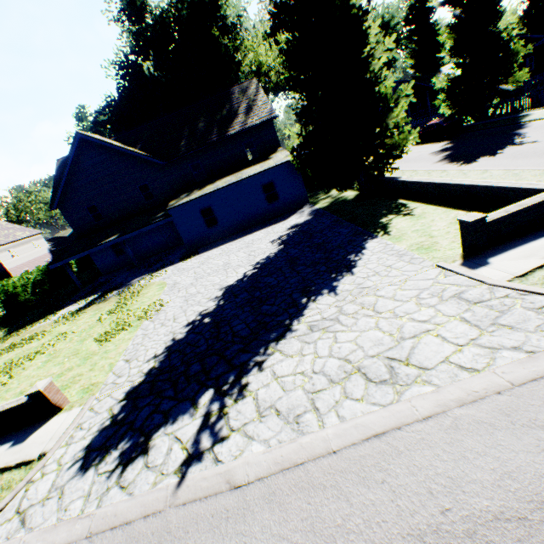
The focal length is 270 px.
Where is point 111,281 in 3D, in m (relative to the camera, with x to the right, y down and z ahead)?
(-12.69, 0.77, 21.55)

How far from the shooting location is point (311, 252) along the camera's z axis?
1136cm

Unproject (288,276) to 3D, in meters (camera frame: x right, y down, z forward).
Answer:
(0.61, 0.17, 10.05)

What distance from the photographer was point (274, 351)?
640cm

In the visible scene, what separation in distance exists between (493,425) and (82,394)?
9.54m

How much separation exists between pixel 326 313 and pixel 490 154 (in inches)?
592

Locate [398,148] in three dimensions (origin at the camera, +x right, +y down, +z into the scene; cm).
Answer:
(655, -642, 1412)

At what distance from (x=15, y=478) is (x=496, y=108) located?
3627 centimetres

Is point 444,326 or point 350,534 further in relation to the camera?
point 444,326

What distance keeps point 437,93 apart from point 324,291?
52.0 m

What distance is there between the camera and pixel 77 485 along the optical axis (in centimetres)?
501

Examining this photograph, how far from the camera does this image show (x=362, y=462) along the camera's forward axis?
366 cm

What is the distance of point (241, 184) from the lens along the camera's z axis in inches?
792

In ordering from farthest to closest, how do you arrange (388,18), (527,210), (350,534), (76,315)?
(388,18)
(76,315)
(527,210)
(350,534)

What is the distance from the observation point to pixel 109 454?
539cm

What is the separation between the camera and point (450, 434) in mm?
3572

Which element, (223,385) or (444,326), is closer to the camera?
(444,326)

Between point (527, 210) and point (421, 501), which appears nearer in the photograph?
point (421, 501)

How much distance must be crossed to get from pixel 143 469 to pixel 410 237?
31.2ft

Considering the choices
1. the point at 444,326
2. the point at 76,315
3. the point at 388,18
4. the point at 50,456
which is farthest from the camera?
the point at 388,18

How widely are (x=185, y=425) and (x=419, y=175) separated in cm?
1706

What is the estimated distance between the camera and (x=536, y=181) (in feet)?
30.7

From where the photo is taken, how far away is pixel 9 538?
4574 millimetres
